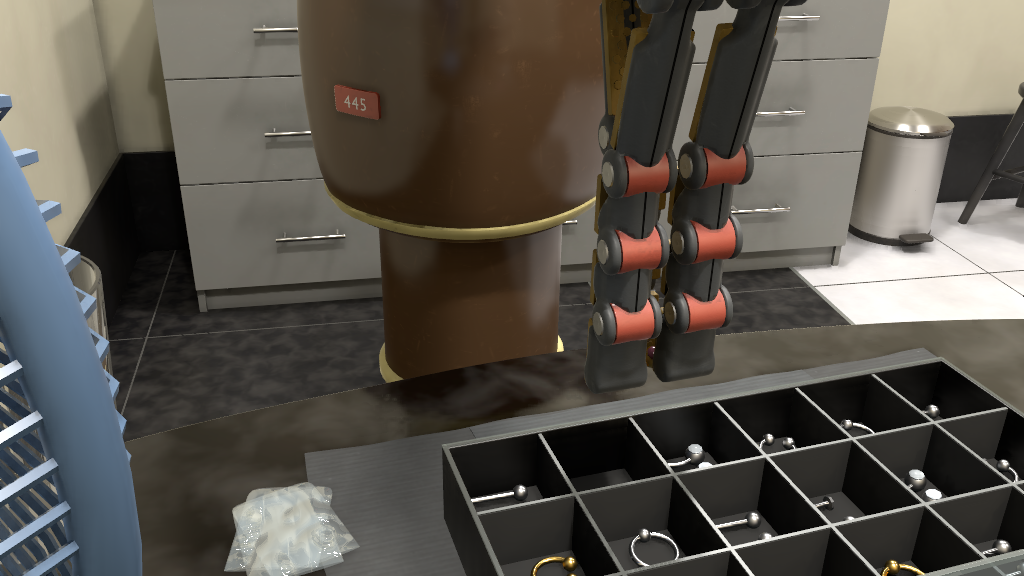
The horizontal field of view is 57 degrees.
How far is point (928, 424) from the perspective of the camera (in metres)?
0.36

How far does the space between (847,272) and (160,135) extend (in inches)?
77.74

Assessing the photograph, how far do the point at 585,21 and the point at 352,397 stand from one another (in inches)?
19.86

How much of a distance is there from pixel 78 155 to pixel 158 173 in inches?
17.65

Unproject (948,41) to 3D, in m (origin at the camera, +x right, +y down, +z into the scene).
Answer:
(1.372, -0.775, 2.939)

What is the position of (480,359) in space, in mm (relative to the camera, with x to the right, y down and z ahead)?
(-39, 89, 1164)

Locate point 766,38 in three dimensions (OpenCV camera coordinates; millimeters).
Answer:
(70, -69, 257)

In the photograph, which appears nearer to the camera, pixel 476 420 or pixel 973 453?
pixel 973 453

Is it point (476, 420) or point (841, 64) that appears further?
point (841, 64)

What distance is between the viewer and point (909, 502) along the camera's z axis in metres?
0.32

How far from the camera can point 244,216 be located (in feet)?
7.51

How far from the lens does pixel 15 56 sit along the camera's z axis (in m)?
1.80

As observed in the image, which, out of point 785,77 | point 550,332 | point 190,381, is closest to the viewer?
point 550,332

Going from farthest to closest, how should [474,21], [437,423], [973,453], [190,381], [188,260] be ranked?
[188,260]
[190,381]
[474,21]
[437,423]
[973,453]

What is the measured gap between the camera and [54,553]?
0.439 feet

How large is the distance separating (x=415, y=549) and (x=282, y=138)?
1.85 metres

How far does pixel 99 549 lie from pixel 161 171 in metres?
2.70

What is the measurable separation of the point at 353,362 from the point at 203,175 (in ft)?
1.89

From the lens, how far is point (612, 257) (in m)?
0.29

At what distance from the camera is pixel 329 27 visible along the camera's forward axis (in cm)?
96.3

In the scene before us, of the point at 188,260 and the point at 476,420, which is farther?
the point at 188,260

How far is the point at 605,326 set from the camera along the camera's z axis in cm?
30.1

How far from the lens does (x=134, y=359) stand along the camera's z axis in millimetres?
2179
